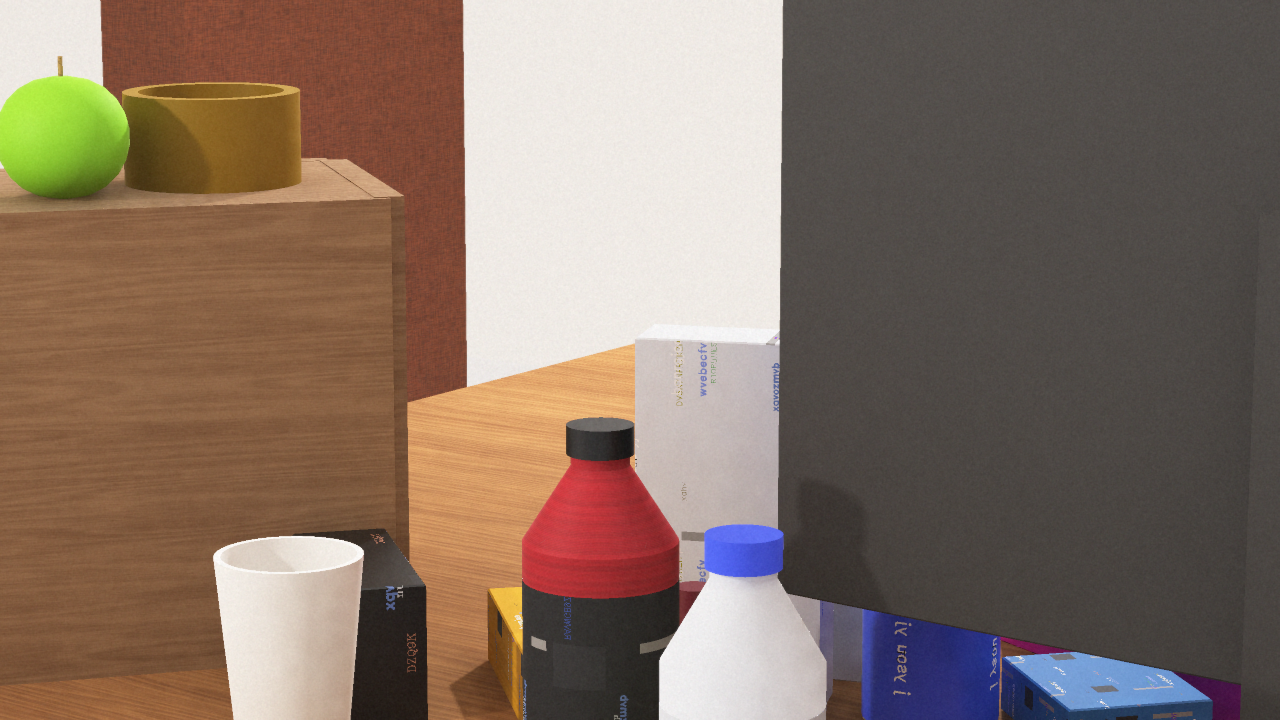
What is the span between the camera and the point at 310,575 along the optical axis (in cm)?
132.1

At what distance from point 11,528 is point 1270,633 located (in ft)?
2.093

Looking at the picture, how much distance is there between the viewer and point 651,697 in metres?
1.309

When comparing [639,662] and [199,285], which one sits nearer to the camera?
[639,662]

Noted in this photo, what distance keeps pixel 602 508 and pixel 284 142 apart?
14.05 inches

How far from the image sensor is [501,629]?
59.20 inches

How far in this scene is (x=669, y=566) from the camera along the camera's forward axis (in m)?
1.308

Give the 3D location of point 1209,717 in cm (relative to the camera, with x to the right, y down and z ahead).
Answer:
(26.5, 16.6, 140.2)

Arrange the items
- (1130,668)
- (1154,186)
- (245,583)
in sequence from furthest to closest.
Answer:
(1130,668), (245,583), (1154,186)

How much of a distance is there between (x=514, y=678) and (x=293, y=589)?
179 mm

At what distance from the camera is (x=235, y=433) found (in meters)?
1.523

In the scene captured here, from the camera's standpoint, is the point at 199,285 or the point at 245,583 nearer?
the point at 245,583

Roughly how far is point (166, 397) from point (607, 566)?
32.1 cm

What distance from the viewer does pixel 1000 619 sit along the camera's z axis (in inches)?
51.85

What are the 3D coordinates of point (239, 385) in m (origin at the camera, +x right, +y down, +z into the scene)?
(-0.202, 0.013, 1.519)

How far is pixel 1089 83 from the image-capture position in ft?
4.101

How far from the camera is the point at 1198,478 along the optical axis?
4.087 ft

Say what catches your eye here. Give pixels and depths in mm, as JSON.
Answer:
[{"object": "bottle", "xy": [597, 586], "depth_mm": 1291}]
